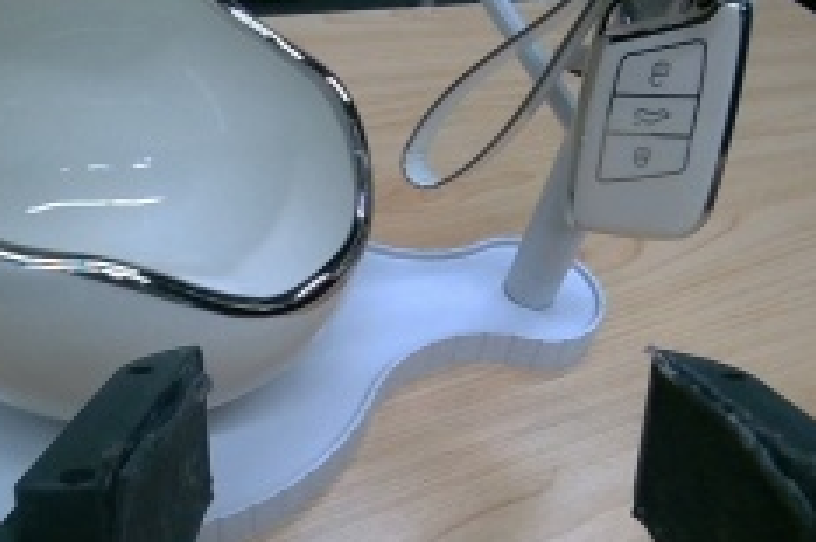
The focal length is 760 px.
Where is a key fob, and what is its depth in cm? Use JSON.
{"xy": [667, 71], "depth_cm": 19.2}
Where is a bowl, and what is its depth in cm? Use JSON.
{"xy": [99, 148], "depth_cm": 24.3}
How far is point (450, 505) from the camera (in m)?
0.237
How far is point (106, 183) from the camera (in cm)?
24.6
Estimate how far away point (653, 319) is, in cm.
31.1
